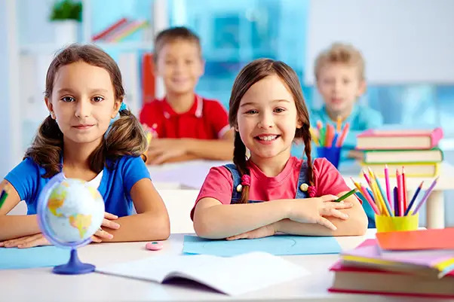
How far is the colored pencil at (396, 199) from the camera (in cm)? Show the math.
Edges: (395, 186), (396, 216)
True size across the view ~ 5.3 cm
Size in pixels = sqrt((396 - 395)**2 + (216 - 186)**2) = 30 px
Focal length ~ 1090 px
Depth = focal length * true size / size in pixels = 1090 * 5.3 / 30 = 192.6 cm
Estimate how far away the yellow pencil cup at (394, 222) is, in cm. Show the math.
Edges: (375, 223), (418, 222)
True size across the view ~ 7.7 cm
Size in pixels = sqrt((418 - 375)**2 + (223 - 222)**2) = 43 px
Depth = focal length * true size / size in pixels = 1090 * 7.7 / 43 = 195.2 cm
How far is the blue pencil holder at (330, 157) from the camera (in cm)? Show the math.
Edges: (317, 156), (340, 156)
True size across the view ~ 6.3 cm
Size in pixels = 340 - 317 = 23 px
Depth = focal length * true size / size in pixels = 1090 * 6.3 / 23 = 298.6 cm
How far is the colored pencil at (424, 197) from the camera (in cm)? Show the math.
Edges: (437, 178), (413, 215)
True size across the view ~ 8.0 cm
Size in pixels = sqrt((437 - 413)**2 + (215 - 178)**2) = 44 px
Depth = focal length * true size / size in pixels = 1090 * 8.0 / 44 = 198.2 cm
